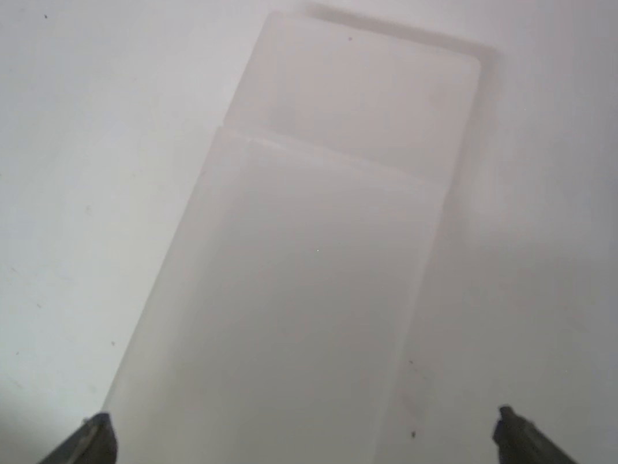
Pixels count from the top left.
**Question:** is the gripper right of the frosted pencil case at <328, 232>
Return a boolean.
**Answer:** False

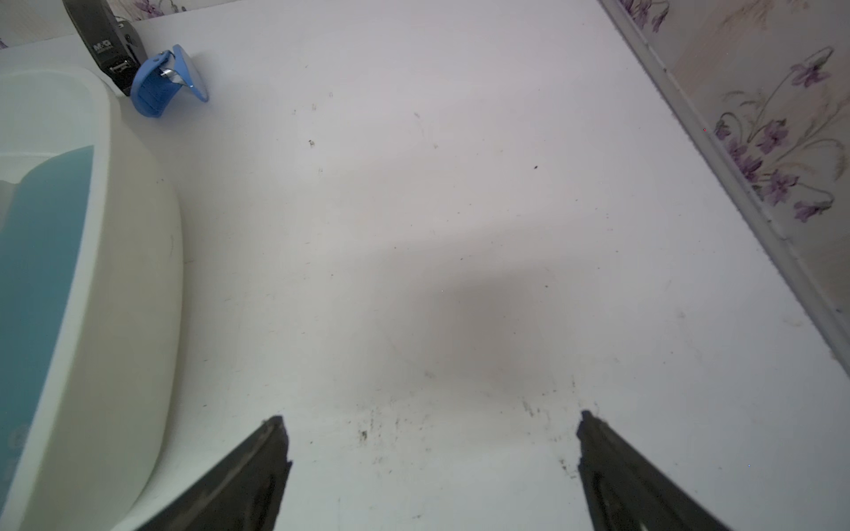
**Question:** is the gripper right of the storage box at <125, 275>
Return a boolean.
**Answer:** True

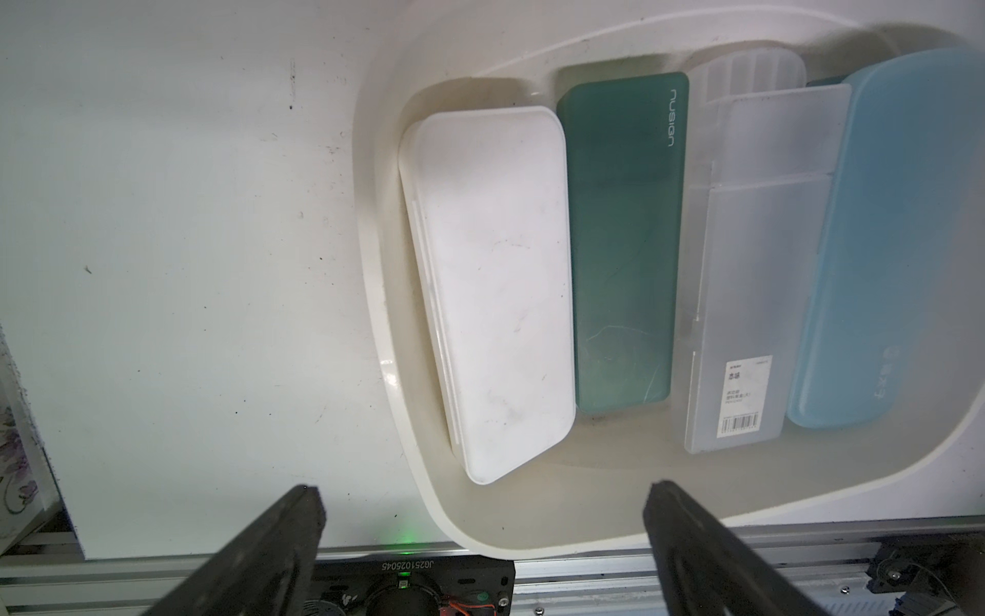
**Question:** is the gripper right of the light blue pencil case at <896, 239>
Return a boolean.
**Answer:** False

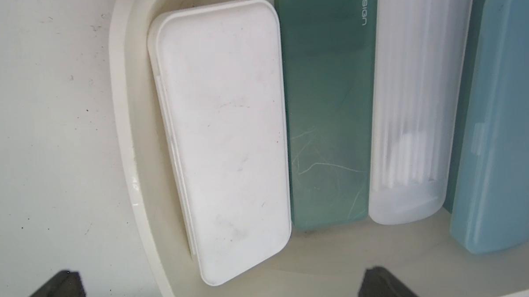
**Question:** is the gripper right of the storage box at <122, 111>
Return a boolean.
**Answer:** True

